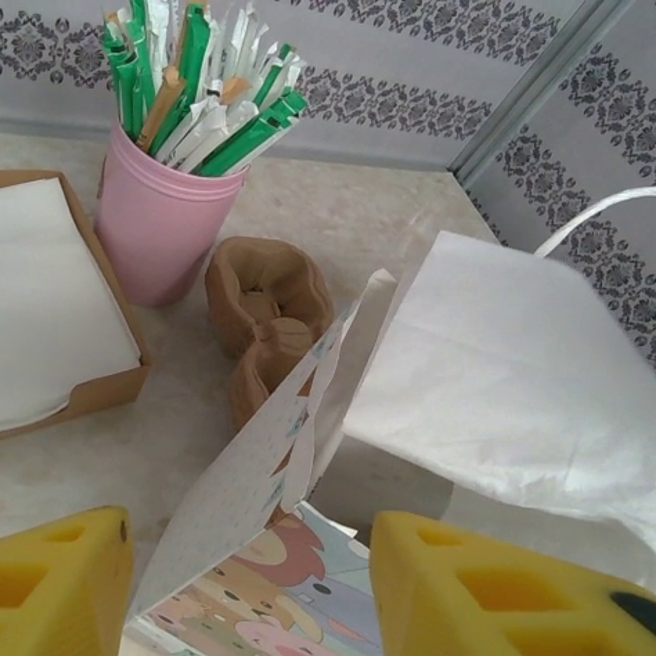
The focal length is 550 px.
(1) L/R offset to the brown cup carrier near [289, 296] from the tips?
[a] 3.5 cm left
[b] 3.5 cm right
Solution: b
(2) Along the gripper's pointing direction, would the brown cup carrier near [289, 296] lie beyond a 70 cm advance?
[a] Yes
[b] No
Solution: b
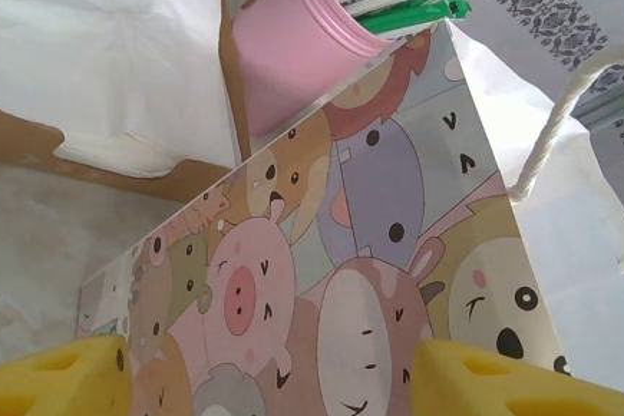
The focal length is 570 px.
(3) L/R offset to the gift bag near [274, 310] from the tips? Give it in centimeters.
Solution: 0.1 cm right
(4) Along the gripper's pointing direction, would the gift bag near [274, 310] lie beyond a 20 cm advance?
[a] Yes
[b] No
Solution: b
